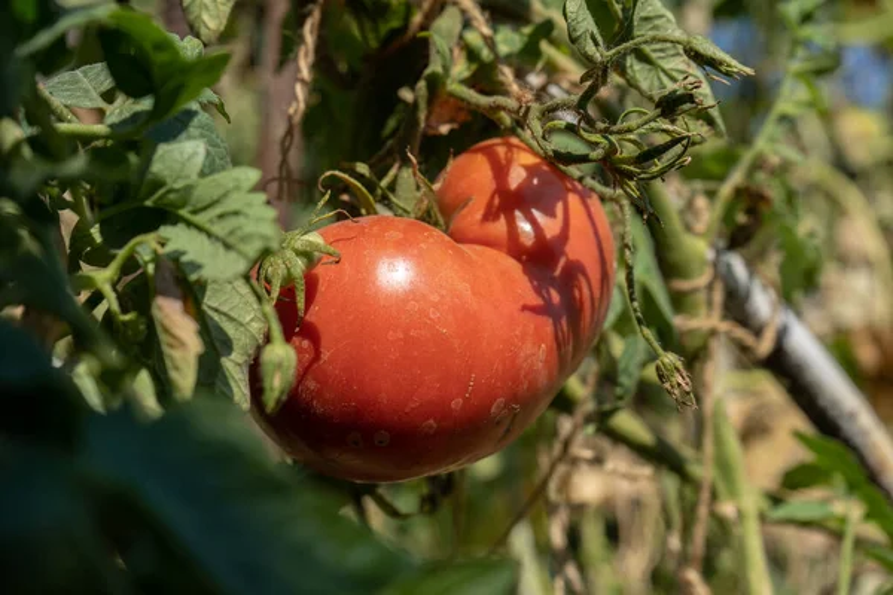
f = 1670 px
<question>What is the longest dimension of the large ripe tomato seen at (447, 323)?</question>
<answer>approximately 111 millimeters</answer>
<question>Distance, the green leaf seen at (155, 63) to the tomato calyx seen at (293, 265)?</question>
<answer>approximately 74 millimeters</answer>
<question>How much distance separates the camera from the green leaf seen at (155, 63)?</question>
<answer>approximately 401 millimeters</answer>
